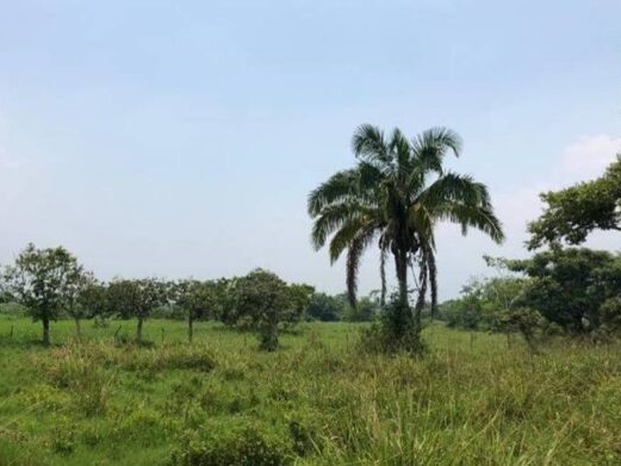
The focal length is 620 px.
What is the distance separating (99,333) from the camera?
28.8m

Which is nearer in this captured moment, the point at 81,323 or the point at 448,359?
the point at 448,359

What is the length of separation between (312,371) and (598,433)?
7187mm

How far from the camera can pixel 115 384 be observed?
13000mm

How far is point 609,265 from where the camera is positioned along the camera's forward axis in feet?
107

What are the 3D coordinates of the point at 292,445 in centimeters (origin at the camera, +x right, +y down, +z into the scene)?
(-21, 242, 709)

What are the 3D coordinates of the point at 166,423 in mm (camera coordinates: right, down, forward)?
(-2115, 2795, 9040)

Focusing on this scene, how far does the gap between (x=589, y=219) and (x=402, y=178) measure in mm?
5514

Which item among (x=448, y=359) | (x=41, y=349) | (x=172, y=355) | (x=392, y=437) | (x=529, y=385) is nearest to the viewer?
(x=392, y=437)

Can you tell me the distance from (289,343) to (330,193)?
916cm

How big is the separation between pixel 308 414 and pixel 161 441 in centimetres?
210

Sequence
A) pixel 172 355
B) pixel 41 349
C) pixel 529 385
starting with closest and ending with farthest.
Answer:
pixel 529 385
pixel 172 355
pixel 41 349

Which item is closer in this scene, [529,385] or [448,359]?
[529,385]

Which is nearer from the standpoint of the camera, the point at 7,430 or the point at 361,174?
the point at 7,430

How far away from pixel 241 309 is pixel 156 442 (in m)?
20.1

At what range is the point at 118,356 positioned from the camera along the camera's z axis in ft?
54.0

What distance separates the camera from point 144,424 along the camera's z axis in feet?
29.6

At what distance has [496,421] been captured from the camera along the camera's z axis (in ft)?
23.9

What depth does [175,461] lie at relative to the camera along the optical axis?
6.90 meters

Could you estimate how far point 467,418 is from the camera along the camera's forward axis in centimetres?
651

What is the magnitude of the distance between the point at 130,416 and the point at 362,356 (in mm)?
6879

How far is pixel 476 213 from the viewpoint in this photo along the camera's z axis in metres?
18.5

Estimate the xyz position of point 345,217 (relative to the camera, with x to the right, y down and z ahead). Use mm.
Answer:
(1059, -479, 19294)
